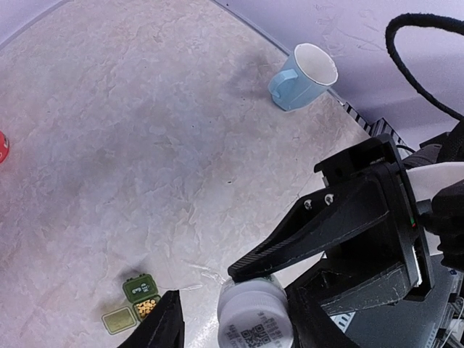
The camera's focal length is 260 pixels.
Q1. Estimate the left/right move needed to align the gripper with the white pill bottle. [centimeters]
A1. 0.5 cm right

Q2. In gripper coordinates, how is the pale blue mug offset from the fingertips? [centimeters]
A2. 11.5 cm right, then 4.8 cm up, then 32.0 cm forward

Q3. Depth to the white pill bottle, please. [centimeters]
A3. 7.2 cm

